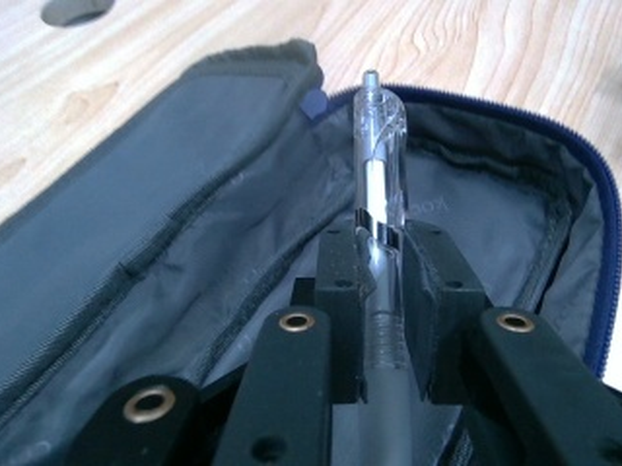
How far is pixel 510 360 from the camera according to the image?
0.060 metres

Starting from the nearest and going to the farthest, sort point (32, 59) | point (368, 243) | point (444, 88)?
point (368, 243), point (444, 88), point (32, 59)

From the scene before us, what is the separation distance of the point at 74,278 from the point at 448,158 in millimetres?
155

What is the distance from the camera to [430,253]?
0.289 feet

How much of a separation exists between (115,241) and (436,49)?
0.209m

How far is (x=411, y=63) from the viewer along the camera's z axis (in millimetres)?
245

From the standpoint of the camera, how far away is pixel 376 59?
250 millimetres

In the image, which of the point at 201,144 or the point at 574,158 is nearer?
the point at 574,158

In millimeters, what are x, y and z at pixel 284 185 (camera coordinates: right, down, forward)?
(-10, -20, 175)

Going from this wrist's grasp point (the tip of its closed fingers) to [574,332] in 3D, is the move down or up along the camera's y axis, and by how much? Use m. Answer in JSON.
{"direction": "down", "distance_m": 0.021}

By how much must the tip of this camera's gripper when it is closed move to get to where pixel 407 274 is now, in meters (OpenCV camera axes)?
(0.005, 0.002, -0.016)

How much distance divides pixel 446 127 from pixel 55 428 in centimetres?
17.2

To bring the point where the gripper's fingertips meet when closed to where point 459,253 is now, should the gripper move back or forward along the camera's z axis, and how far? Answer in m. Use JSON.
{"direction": "back", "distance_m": 0.025}

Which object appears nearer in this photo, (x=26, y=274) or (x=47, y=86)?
(x=26, y=274)

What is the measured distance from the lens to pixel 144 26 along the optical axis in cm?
28.7

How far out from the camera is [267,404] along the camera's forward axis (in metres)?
0.055

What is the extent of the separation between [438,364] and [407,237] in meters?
0.032

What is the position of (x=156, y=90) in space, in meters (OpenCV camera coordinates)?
(-0.089, -0.083, 0.250)

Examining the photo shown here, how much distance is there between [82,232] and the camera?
170mm

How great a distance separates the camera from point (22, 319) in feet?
0.486

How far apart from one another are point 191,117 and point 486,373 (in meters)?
0.167

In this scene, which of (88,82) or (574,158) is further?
(88,82)

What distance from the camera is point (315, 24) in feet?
0.899

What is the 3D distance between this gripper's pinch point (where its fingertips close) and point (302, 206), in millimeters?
74

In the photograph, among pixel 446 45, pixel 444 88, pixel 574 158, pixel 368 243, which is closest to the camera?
pixel 368 243

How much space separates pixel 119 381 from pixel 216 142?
0.092m

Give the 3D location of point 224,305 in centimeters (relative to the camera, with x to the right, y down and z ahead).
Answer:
(-3.2, 2.7, 15.9)
